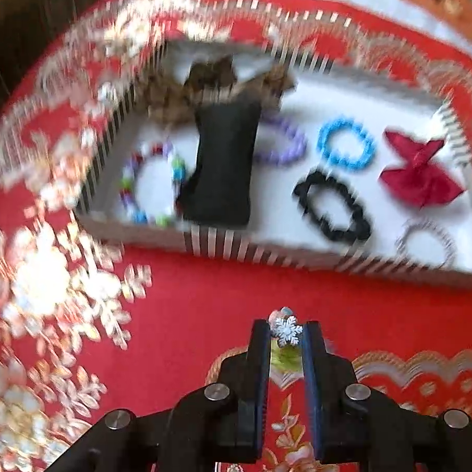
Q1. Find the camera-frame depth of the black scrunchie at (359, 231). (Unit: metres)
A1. I'd estimate 0.237 metres.

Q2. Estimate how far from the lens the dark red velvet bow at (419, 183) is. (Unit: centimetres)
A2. 26.3 centimetres, roughly.

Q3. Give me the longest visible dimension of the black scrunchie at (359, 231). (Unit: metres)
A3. Looks like 0.067 metres.

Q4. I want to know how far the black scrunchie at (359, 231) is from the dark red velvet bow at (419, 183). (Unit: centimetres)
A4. Approximately 8.3 centimetres.

